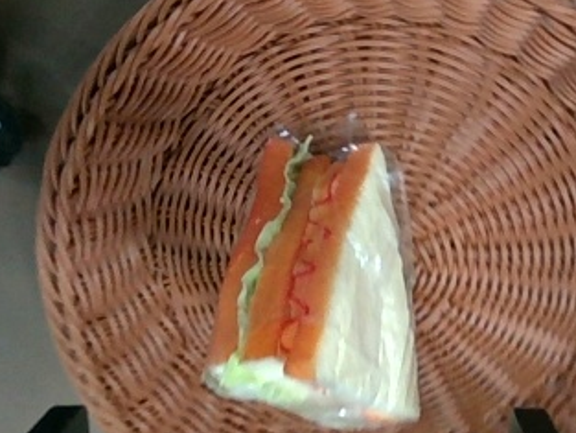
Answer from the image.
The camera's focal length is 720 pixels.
Tell me the distance from the camera to the woven basket near 575,146. Measured from the camera, the woven basket near 575,146 is 309 mm away.
Tell me the distance from the camera to the sandwich near 319,288. Measured from the camera, the sandwich near 319,288 is 247 mm away.
Tell me the distance from the camera to the surface at 102,395. Measured from the camera, the surface at 102,395 is 338 mm away.
Tell me the distance from the camera to the surface at 11,284. Measured from the camera, the surface at 11,284 is 392 mm away.
Tell me the distance from the camera to the surface at 459,218. Measured from the camera, the surface at 459,218 is 322 mm away.
Tell me the distance from the camera to the surface at 337,76. Measured from the camera, the surface at 337,76 is 316 mm away.
I'd like the distance from the camera to the surface at 243,188. Looking through the camera, the surface at 243,188 is about 336 mm away.
Estimate depth: the surface at 490,170. Measured from the camera, the surface at 490,170 is 313 mm away.
